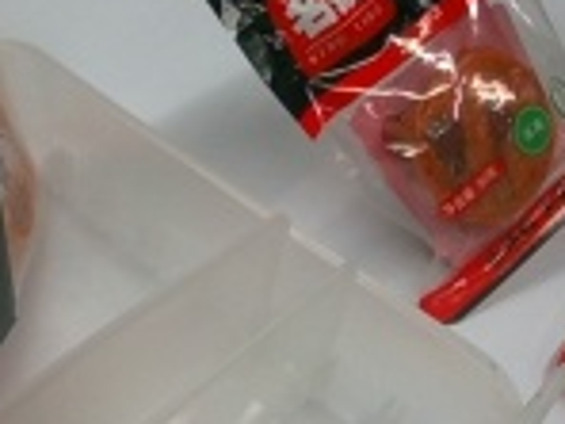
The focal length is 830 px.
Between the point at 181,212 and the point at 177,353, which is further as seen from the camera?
the point at 181,212

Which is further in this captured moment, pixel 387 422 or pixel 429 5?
pixel 429 5

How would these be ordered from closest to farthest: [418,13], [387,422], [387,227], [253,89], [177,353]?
[177,353], [387,422], [418,13], [387,227], [253,89]

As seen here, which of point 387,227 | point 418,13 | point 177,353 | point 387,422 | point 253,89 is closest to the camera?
point 177,353

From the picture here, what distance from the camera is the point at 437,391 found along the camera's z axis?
22.5 centimetres

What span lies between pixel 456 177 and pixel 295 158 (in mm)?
80

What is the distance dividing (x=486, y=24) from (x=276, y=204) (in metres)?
0.103

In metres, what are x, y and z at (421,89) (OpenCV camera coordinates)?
(0.048, -0.042, 0.283)

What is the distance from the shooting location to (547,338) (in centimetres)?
28.7

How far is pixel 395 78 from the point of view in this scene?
282 millimetres

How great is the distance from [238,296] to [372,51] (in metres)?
0.103

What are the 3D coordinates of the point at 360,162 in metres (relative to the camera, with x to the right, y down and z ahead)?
(0.028, -0.018, 0.296)

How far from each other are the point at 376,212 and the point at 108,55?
0.494 feet

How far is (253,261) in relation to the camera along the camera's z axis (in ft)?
0.747

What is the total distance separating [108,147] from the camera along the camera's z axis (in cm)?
28.1

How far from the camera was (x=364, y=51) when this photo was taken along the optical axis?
281mm

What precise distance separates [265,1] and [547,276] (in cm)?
14.5

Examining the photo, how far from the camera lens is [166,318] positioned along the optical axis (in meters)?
0.205

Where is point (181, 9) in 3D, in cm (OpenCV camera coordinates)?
(-5.1, -10.2, 42.0)

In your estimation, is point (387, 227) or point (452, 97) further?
point (387, 227)

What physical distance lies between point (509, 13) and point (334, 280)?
0.432 ft

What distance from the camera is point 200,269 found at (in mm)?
208

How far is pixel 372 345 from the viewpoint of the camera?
23.5 centimetres
